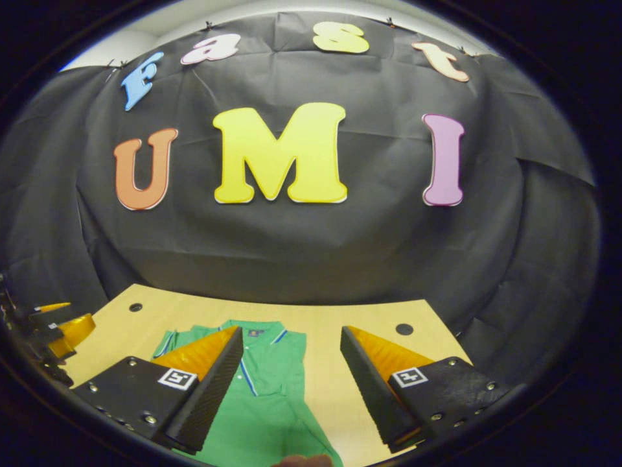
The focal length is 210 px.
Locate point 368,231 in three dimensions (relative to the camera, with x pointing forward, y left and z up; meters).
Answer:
(0.532, -0.154, 0.007)

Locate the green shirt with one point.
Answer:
(262,395)

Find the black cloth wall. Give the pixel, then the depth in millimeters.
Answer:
(287,246), 547 millimeters

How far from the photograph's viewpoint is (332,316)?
1.817ft

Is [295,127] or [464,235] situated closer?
[295,127]

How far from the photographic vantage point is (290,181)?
50.8 centimetres

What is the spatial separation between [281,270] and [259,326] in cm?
19.0

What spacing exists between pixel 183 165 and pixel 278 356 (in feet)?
2.078

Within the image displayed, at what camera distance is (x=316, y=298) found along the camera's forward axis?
60.9 cm

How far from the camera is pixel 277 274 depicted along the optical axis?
22.65 inches

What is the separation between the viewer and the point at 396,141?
474 mm

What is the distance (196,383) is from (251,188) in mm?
512

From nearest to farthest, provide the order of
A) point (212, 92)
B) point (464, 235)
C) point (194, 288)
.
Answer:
point (212, 92)
point (464, 235)
point (194, 288)

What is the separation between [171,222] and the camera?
0.528 m

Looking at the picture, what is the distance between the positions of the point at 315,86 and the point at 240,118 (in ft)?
0.783

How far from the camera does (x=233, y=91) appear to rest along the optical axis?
440 mm

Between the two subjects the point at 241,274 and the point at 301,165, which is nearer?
the point at 301,165

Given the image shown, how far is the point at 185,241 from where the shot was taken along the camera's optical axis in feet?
1.783

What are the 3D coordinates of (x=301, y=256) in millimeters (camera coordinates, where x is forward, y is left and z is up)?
(555, 25, -70)
